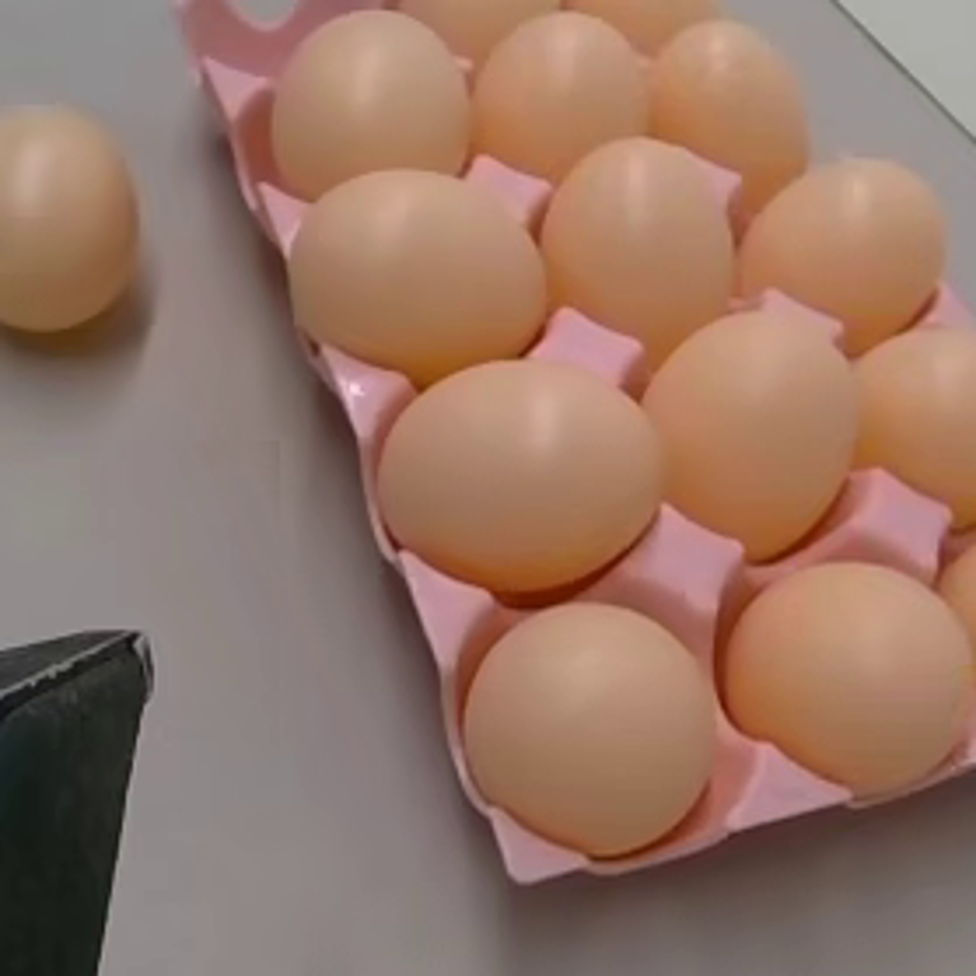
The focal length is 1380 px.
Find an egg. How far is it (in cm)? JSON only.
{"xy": [40, 215], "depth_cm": 26.0}
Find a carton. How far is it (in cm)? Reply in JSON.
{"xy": [494, 813], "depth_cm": 20.5}
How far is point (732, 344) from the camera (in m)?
0.248
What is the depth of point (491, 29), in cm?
31.9
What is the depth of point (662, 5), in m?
0.334
